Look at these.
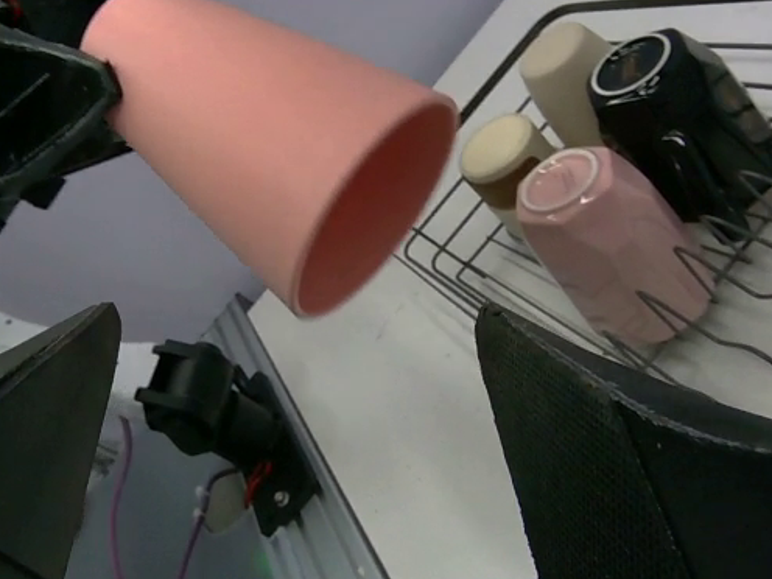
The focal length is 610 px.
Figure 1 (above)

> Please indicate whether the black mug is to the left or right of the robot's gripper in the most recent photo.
Right
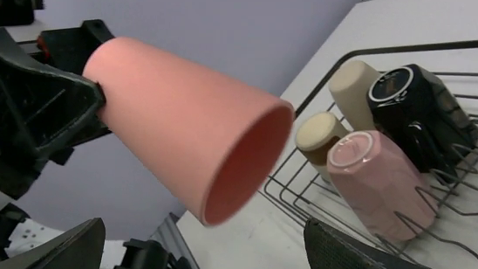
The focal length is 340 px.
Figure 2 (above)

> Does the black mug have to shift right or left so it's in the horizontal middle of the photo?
Left
